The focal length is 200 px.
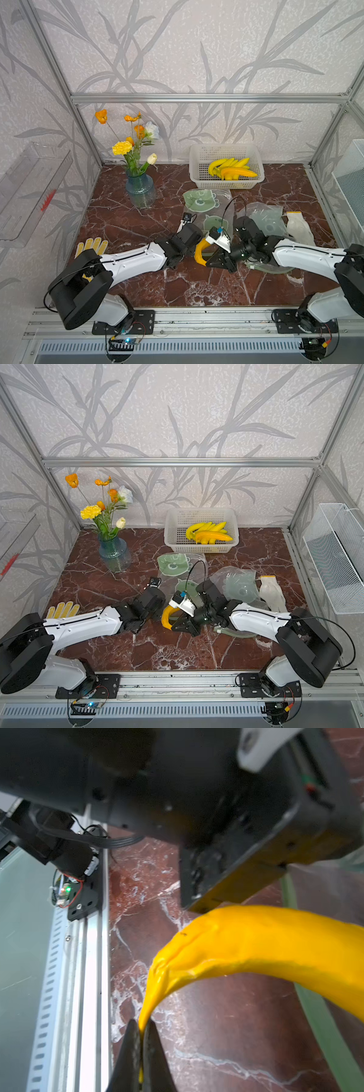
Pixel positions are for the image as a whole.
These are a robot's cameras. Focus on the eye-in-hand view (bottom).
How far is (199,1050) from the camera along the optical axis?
176mm

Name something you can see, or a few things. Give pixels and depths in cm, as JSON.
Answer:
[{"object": "marble table", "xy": [217, 1027], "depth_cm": 17.9}]

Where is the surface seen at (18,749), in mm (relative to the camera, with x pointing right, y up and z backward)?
(-53, 49, -58)

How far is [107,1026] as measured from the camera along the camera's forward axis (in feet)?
0.700

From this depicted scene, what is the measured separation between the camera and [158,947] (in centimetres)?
23.3

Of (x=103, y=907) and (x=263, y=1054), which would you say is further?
(x=103, y=907)

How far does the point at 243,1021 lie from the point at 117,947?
0.515 feet

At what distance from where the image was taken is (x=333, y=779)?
73 millimetres

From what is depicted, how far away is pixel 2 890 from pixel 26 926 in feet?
0.883

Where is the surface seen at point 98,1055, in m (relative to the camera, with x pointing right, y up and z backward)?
(-0.089, -0.144, -0.203)

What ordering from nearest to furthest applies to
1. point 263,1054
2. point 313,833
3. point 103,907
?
1. point 313,833
2. point 263,1054
3. point 103,907

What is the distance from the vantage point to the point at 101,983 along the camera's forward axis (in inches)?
9.44

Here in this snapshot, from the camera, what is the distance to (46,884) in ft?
1.333

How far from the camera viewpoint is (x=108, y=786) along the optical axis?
0.072 meters

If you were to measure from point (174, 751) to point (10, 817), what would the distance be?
0.261 metres

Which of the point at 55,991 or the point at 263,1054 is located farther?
the point at 55,991

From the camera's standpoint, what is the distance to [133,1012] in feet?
0.688
